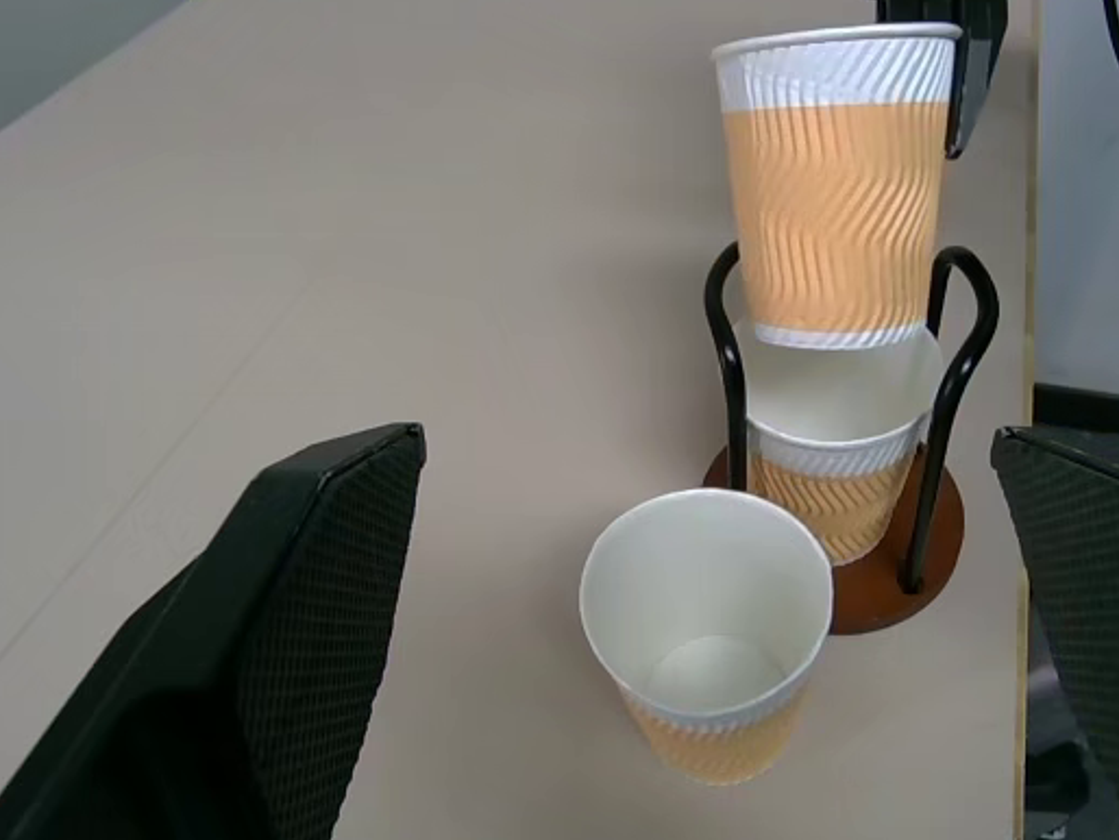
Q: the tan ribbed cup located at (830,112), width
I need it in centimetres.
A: roughly 5.8 cm
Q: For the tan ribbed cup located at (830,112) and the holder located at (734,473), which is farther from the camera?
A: The holder is deeper.
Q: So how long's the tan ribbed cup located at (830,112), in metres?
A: My estimate is 0.090 m.
